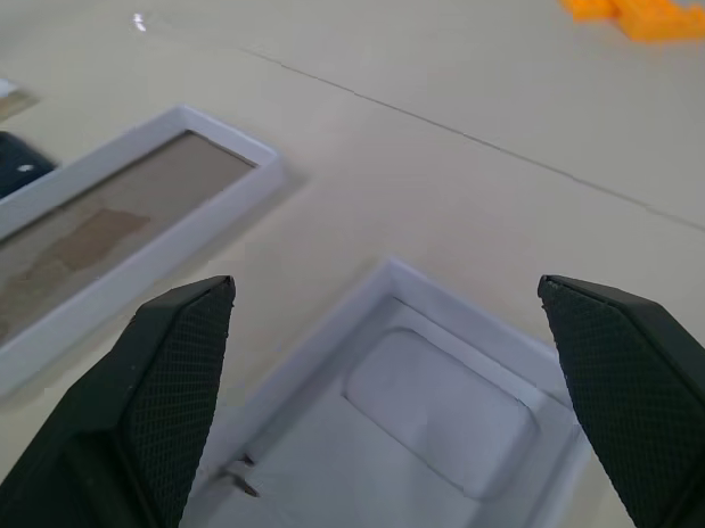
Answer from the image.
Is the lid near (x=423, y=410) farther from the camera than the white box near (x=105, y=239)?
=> No
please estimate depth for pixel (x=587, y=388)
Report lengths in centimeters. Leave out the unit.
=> 8.3
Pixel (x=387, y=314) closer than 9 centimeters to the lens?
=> No
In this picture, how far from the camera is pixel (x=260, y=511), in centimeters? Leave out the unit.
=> 14.4
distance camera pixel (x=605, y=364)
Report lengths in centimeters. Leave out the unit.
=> 7.7
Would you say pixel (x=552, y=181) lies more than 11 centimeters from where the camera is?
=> Yes
